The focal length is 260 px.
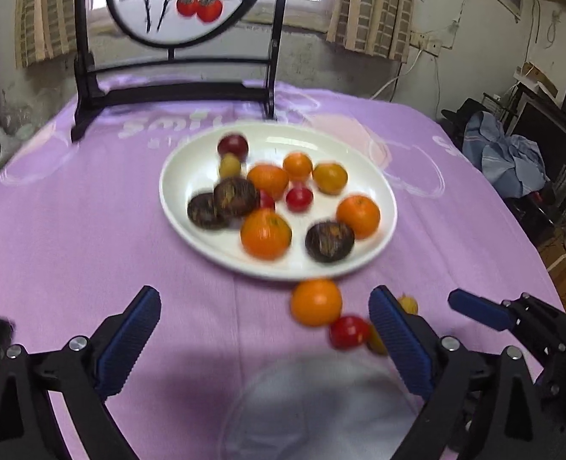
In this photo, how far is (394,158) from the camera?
15.39 inches

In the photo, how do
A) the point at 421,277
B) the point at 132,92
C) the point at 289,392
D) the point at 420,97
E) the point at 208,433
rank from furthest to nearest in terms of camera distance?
1. the point at 420,97
2. the point at 132,92
3. the point at 421,277
4. the point at 289,392
5. the point at 208,433

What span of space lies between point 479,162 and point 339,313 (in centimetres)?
105.2

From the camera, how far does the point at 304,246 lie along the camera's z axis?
0.248m

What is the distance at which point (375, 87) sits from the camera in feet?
3.302

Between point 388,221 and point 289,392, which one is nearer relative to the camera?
point 289,392

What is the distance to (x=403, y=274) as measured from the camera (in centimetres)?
25.1

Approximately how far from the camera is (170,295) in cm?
19.6

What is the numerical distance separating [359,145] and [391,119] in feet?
0.599

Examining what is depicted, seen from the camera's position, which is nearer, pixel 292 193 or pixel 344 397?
pixel 344 397

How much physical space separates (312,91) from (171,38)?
335 mm

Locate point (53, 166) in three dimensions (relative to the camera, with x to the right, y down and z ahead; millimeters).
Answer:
(-336, -90, 266)

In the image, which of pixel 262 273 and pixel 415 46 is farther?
pixel 415 46

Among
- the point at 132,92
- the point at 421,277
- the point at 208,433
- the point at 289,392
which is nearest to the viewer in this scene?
the point at 208,433

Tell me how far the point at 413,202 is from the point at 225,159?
0.253 metres

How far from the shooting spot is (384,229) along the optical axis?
24.7 centimetres

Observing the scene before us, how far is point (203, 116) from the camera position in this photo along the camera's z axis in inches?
15.71

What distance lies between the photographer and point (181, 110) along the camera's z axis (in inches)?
16.10

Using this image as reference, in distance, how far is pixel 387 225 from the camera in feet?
0.818

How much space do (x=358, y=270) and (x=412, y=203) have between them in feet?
0.488

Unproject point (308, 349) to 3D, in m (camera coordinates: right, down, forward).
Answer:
(0.021, 0.093, 0.188)

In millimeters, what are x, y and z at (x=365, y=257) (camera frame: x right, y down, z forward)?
(69, 23, 211)

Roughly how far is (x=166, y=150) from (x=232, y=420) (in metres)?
0.324
